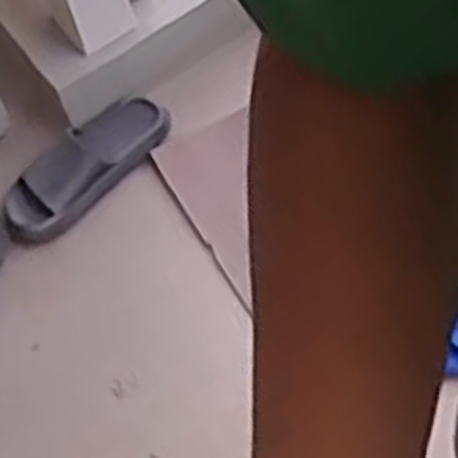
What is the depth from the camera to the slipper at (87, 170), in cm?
158.4
